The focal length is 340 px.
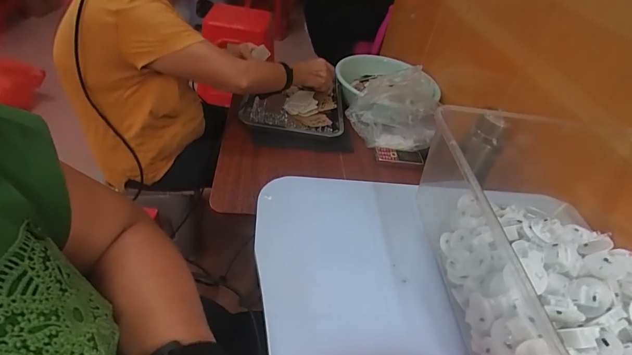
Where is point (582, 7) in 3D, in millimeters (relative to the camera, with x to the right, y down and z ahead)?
(519, -331, 671)

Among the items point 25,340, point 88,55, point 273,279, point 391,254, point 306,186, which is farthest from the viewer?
point 88,55

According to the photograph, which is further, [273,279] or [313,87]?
[313,87]

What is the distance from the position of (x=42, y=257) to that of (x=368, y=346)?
285 mm

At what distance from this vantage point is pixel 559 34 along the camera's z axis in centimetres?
72.9

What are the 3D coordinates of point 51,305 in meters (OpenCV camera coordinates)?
(-0.136, 0.066, 0.177)

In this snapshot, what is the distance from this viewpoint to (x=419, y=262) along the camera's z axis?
1.376 feet

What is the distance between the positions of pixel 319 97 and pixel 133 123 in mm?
480

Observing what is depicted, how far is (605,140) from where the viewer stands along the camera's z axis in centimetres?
48.9

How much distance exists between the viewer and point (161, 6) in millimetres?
609

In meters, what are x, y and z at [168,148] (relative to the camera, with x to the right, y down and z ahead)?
(-0.357, -0.071, 0.837)

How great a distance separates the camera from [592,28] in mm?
697

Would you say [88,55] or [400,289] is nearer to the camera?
[400,289]

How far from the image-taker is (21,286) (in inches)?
6.64

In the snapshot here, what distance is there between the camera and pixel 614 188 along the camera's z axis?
0.52 metres

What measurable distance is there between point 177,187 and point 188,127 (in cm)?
17.8

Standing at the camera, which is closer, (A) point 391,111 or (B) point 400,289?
(B) point 400,289

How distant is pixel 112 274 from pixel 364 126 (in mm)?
724

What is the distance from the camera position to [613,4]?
65.3 cm

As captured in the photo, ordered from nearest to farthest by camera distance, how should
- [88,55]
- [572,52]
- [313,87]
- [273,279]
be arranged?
[273,279] → [88,55] → [572,52] → [313,87]

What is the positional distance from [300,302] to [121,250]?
0.18m

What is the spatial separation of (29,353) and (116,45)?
2.096ft

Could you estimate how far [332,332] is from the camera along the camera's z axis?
349 millimetres
